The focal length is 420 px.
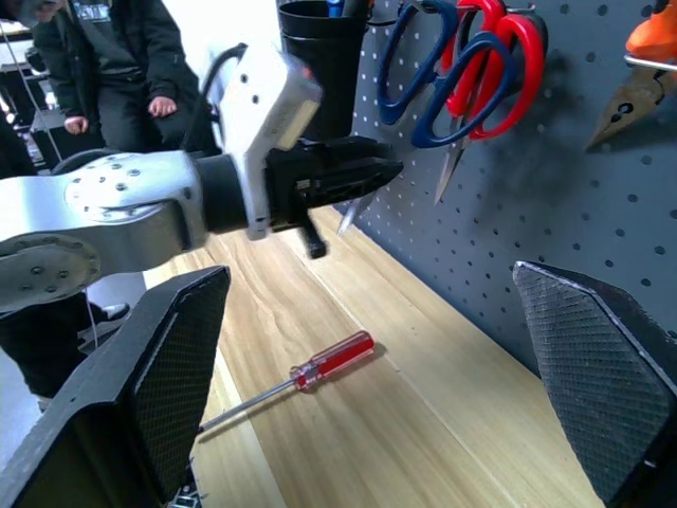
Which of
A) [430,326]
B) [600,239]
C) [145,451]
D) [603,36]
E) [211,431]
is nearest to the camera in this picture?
[145,451]

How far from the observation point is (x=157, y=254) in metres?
0.240

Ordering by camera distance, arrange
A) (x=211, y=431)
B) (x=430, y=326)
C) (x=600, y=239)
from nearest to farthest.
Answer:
(x=600, y=239) → (x=211, y=431) → (x=430, y=326)

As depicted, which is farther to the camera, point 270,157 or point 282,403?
point 282,403

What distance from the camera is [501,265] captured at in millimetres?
387

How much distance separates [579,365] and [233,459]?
314 millimetres

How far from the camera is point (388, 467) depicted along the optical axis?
309 mm

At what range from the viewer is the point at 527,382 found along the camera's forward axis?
35.7 cm

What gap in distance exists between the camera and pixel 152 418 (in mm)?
64

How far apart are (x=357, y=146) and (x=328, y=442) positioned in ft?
0.762

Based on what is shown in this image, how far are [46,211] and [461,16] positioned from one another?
280 millimetres

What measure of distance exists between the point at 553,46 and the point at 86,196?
0.293 meters

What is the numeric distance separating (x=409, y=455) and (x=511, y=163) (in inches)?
9.52

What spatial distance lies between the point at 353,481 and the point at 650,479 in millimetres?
279

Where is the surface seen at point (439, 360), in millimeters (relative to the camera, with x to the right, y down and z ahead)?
(103, 102, 387)

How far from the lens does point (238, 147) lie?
235mm

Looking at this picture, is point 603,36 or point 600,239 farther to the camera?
point 600,239

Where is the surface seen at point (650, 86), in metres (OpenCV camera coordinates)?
(0.167, -0.085, 0.212)

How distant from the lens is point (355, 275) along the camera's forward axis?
50.5 centimetres

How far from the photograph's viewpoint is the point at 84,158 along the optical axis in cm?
24.4

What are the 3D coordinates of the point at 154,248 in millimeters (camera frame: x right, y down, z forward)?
(-100, -2, 237)

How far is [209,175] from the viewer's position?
0.810ft

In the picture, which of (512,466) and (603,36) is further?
(512,466)
